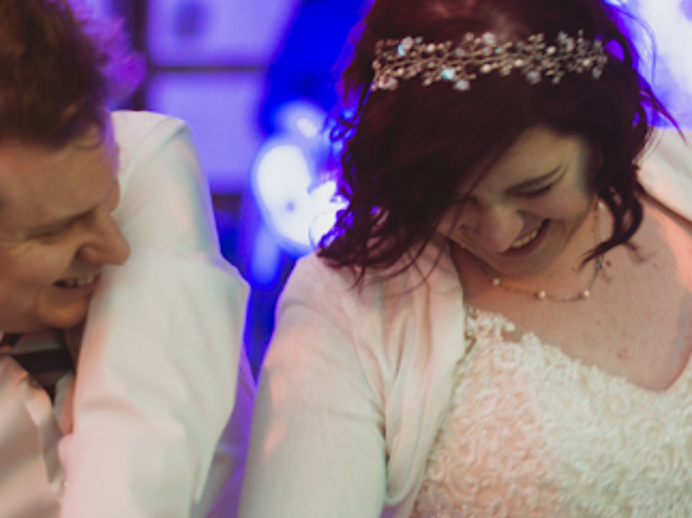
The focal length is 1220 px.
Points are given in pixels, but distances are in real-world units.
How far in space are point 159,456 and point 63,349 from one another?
230 millimetres

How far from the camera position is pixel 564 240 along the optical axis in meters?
1.25

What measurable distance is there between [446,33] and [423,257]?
232mm

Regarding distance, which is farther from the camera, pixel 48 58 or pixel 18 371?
pixel 18 371

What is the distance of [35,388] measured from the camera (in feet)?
3.56

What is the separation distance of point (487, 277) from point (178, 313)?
14.8 inches

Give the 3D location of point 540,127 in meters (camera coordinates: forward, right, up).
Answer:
(1.10, 0.18, 0.12)

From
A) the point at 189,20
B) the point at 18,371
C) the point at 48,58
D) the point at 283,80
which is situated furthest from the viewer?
the point at 189,20

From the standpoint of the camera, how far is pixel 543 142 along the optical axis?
1112 mm

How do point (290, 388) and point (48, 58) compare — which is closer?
point (48, 58)

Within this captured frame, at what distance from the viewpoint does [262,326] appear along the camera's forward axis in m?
3.79

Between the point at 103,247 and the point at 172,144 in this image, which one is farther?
the point at 172,144

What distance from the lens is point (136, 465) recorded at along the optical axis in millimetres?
897

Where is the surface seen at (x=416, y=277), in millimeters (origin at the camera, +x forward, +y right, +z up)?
(1194, 69, -18)

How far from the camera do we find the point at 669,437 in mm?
1149

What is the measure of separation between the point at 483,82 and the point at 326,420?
0.33 meters

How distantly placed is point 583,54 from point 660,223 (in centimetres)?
27

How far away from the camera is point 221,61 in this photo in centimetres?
449

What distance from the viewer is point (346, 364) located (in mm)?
1123

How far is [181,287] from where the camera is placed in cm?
101

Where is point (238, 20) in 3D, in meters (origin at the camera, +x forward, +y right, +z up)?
(4.45, -0.39, 0.88)

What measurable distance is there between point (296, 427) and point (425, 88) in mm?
322

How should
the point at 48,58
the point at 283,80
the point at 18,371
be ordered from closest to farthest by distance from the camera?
the point at 48,58 < the point at 18,371 < the point at 283,80
